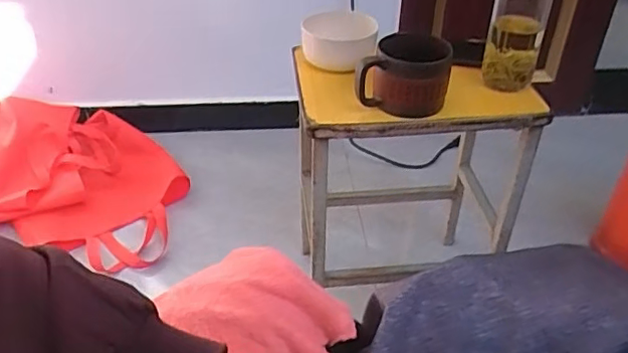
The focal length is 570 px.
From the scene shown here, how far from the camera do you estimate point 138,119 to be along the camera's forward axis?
1526mm

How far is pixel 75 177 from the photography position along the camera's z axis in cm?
130.3

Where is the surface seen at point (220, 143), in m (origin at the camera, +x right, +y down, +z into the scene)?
(-0.251, -0.089, 1.543)

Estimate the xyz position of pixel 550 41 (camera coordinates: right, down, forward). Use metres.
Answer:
(0.614, -0.350, 1.494)

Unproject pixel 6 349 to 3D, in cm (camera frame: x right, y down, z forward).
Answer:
(-16.2, 9.1, 30.2)

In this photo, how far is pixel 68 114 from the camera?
1.497m

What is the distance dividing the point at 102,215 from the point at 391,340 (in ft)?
2.829

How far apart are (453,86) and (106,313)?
2.132ft

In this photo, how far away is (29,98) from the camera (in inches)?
59.87

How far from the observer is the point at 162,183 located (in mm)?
1296

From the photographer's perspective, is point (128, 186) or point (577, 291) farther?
point (128, 186)

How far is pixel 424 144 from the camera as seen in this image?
55.92 inches

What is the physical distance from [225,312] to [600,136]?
153.5 centimetres

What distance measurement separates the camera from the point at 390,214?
3.877 feet

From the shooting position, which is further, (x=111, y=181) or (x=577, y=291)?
(x=111, y=181)

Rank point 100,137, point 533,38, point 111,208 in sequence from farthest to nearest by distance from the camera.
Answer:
point 100,137 → point 111,208 → point 533,38

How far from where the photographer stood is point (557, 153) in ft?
5.663

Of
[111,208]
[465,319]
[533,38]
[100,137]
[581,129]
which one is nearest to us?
[465,319]

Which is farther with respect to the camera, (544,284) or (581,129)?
(581,129)

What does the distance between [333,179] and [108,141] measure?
1.876 feet

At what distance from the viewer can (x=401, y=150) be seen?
141.4cm

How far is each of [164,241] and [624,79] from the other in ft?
4.720

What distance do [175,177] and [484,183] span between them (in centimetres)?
68.8
